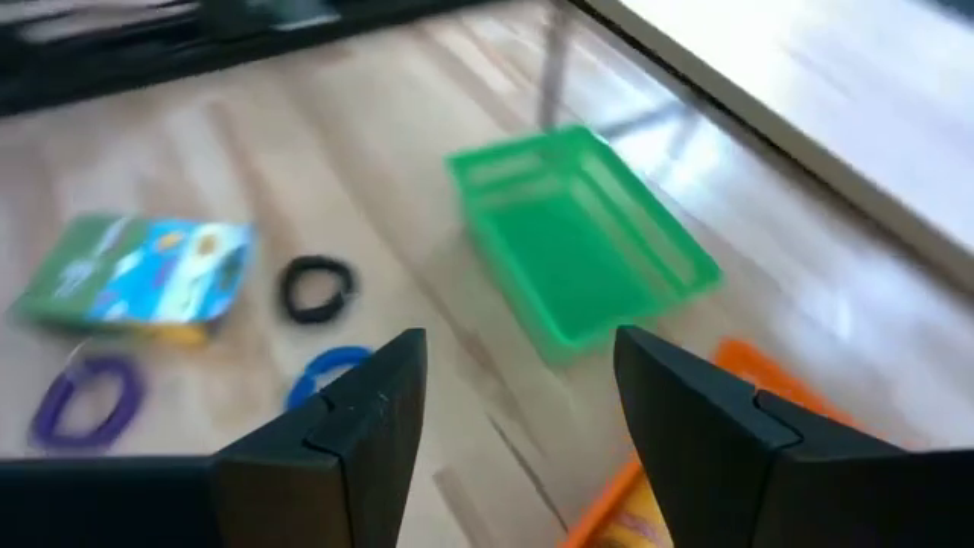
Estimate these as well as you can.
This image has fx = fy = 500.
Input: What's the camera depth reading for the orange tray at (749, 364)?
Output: From where the picture was taken, the orange tray is about 25.6 cm away.
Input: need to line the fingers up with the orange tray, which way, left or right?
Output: For alignment with the orange tray, the direction of travel is right.
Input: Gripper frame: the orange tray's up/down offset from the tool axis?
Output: From the hand camera's perspective, the orange tray is offset from the gripper centerline by 7.9 cm down.
